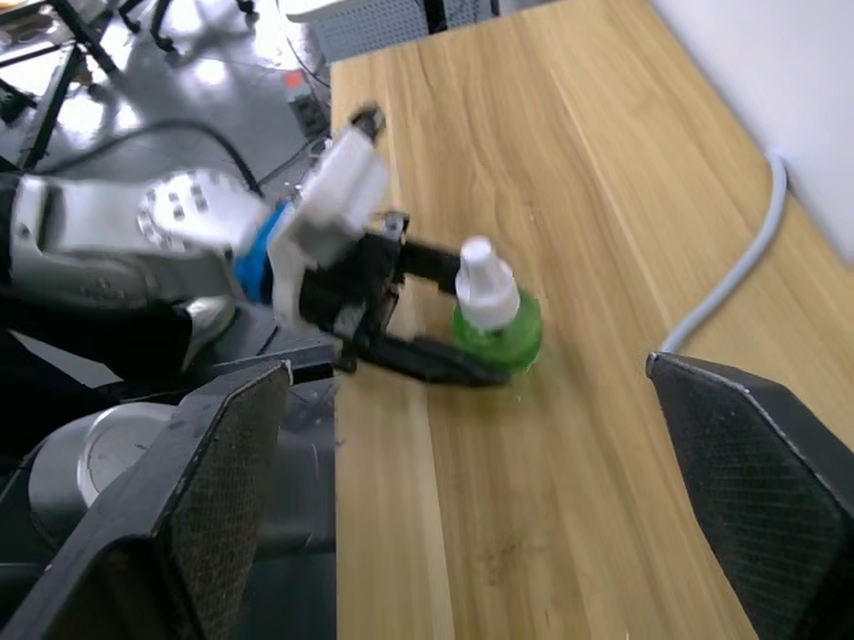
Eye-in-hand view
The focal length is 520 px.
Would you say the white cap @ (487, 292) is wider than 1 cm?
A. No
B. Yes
B.
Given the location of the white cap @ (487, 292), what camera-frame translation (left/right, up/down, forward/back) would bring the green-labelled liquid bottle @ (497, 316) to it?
Left 0.6 cm, up 1.2 cm, back 0.8 cm
